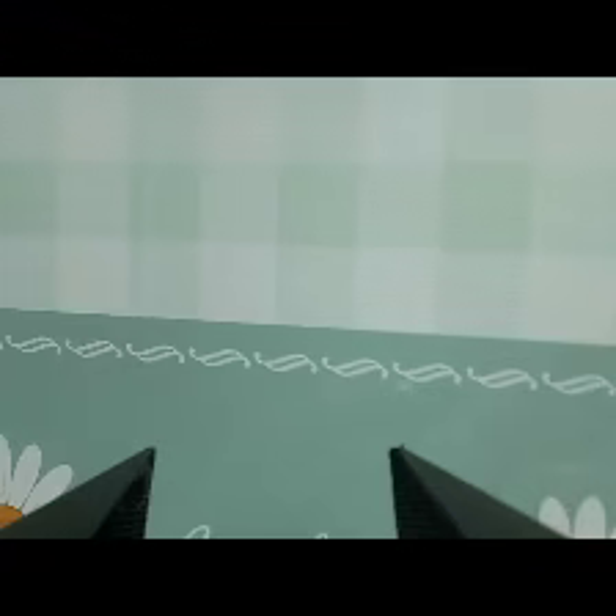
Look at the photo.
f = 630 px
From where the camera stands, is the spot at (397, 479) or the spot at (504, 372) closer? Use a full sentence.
The nearer to the camera, of the spot at (397, 479) and the spot at (504, 372), is the spot at (397, 479).
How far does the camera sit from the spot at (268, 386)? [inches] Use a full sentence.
The spot at (268, 386) appears at a camera distance of 12.9 inches.
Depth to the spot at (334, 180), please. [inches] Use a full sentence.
From the lens, the spot at (334, 180) is about 12.1 inches away.
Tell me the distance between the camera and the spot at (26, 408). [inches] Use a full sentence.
The scene depth at the spot at (26, 408) is 13.9 inches.
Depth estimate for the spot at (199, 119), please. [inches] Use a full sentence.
The distance from the camera to the spot at (199, 119) comes out to 12.4 inches.
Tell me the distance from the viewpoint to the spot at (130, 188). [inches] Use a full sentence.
The spot at (130, 188) appears at a camera distance of 12.9 inches.
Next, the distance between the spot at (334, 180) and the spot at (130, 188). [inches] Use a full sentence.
The spot at (334, 180) and the spot at (130, 188) sit about 4.1 inches from each other.
